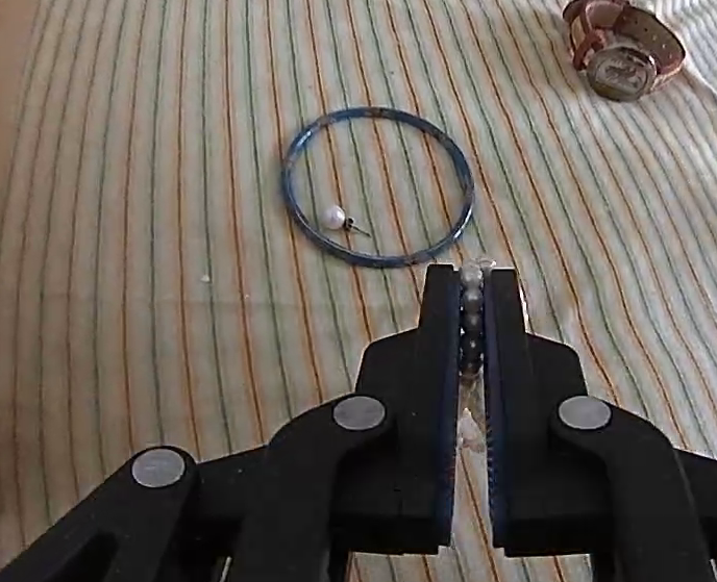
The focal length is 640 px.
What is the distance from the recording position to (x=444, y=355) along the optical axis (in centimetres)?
9.8

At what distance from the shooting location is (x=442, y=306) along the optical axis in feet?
0.359

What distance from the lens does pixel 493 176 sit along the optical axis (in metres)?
0.241

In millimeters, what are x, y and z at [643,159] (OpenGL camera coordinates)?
(123, 54, -254)

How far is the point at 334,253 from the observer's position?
0.709 feet

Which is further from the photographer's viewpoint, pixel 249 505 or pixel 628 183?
pixel 628 183

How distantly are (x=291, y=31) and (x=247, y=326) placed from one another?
0.139 m

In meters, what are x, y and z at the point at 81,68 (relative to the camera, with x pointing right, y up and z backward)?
(-0.118, 0.084, -0.238)

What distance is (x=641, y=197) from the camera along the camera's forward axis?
0.802 feet

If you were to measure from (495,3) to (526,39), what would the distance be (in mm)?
28

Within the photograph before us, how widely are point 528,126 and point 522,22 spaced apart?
2.74 inches

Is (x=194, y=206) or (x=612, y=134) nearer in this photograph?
(x=194, y=206)

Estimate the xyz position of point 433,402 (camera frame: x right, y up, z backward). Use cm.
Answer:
(1.0, -1.6, -9.0)

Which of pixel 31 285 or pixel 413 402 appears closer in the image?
pixel 413 402

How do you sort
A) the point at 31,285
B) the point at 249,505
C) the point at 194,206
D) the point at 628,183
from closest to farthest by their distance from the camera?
the point at 249,505
the point at 31,285
the point at 194,206
the point at 628,183

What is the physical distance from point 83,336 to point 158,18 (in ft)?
0.488

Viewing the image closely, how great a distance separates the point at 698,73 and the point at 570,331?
18.5 cm

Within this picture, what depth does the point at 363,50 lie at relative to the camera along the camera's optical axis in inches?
10.47

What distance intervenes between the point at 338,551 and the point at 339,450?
1.3 cm

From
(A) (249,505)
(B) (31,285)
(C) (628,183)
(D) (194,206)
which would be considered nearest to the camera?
(A) (249,505)

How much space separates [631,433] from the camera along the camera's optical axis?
77mm

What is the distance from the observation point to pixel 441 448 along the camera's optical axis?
8.3cm

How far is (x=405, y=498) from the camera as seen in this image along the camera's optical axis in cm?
7.8
